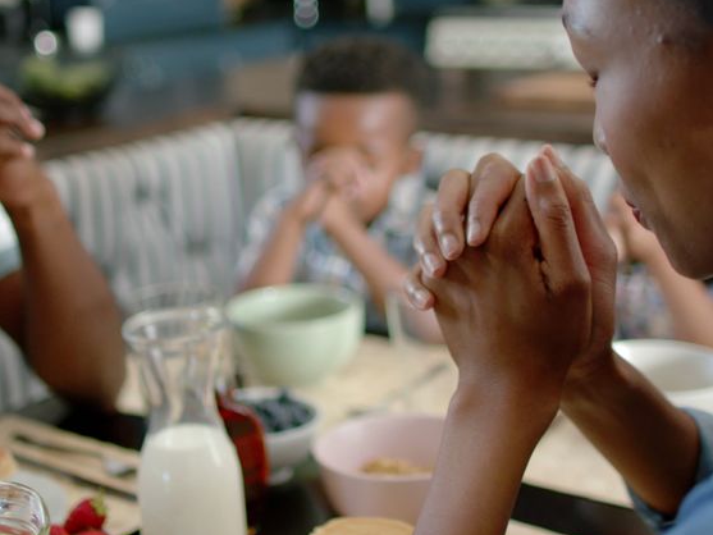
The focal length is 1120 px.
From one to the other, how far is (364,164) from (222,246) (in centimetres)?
87

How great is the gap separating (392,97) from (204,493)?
1240 millimetres

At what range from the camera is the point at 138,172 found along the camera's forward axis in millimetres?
2589

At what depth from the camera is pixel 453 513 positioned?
2.53 ft

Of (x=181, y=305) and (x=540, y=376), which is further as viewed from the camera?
(x=181, y=305)

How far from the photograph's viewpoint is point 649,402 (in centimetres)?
97

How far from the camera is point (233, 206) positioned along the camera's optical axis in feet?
9.28

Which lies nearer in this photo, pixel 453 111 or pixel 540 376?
pixel 540 376

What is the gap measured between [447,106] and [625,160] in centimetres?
192

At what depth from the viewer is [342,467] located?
1.15m

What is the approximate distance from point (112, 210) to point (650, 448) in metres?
1.76

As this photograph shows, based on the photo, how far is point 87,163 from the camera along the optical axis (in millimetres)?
2490

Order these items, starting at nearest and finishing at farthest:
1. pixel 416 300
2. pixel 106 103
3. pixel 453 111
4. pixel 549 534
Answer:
1. pixel 416 300
2. pixel 549 534
3. pixel 453 111
4. pixel 106 103

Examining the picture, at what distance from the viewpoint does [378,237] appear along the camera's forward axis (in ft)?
7.10

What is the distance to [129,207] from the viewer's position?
2.57m

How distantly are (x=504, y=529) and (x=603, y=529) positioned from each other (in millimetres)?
337

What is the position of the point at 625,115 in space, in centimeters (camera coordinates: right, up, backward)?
(16, 9, -69)

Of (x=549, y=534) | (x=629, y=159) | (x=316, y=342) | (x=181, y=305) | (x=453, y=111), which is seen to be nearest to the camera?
(x=629, y=159)

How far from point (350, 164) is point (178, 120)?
83 cm

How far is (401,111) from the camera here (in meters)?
2.12

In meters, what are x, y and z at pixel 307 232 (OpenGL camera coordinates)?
(-0.10, 0.07, -2.25)

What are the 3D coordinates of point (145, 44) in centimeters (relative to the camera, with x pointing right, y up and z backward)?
(-97, 103, -506)
